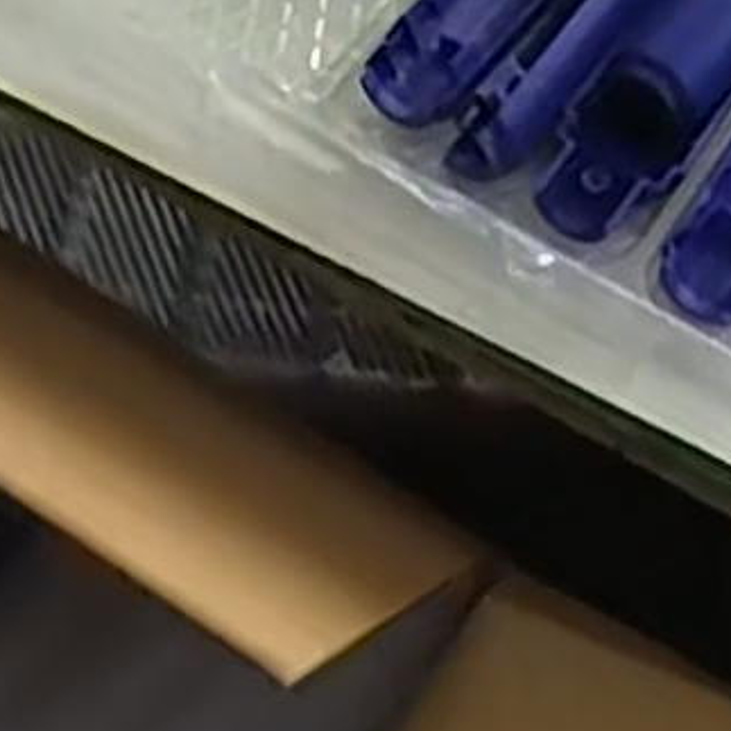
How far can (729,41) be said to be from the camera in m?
0.475

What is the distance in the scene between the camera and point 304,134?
0.473m

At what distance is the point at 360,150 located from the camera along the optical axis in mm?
470

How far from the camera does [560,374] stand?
1.502ft

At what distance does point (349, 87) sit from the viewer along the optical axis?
48.4 centimetres

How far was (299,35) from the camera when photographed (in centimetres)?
50.2

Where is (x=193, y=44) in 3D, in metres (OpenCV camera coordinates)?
(-0.053, -0.099, 0.507)

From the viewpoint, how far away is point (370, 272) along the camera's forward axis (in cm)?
47.0

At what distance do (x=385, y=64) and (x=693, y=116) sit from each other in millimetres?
92

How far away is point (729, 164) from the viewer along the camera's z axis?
0.455 metres

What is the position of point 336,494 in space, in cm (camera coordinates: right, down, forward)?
(-1.0, 4.2, 52.7)

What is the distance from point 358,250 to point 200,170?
0.054 metres

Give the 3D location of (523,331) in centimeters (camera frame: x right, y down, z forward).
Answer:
(4.5, -1.0, 46.1)

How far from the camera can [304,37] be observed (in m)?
0.502
